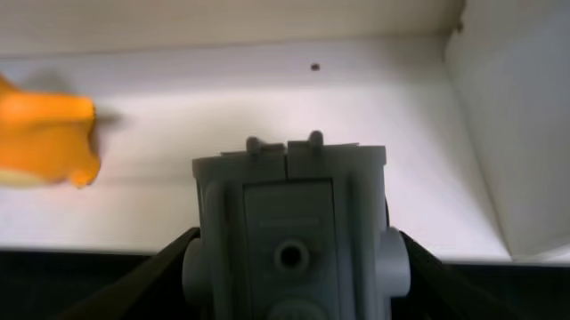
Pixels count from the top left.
As for the point at (x=97, y=222) and the point at (x=537, y=20), the farther away is the point at (x=97, y=222).
Straight-line distance, the point at (x=94, y=68) to the point at (x=176, y=14): 101 mm.
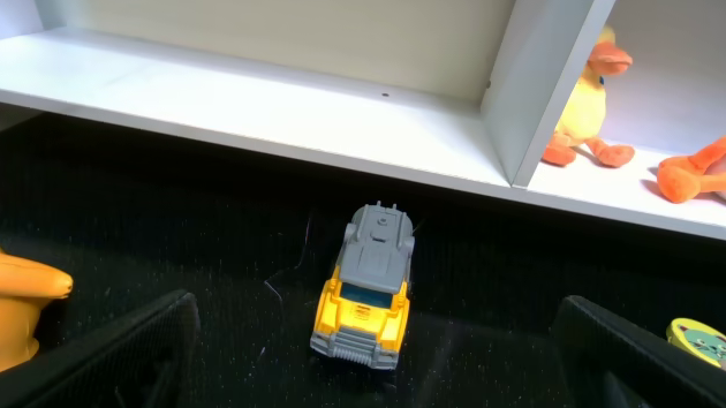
As for the point at (x=452, y=21) and the point at (x=125, y=238), the farther away is the point at (x=452, y=21).
Straight-line distance, the point at (x=379, y=382) to the point at (x=466, y=178): 162 mm.
